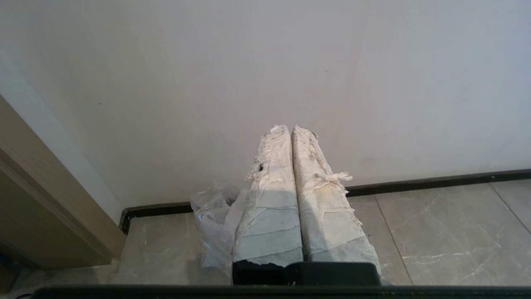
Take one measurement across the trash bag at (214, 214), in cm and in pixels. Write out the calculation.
Actual span ≈ 24.6 cm
Endpoints: (203, 267), (222, 183)
Span in the image = √((222 − 203)² + (267 − 183)²) = 86 px
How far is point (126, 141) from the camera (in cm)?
66.6
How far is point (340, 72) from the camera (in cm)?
57.3
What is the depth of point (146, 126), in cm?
63.6
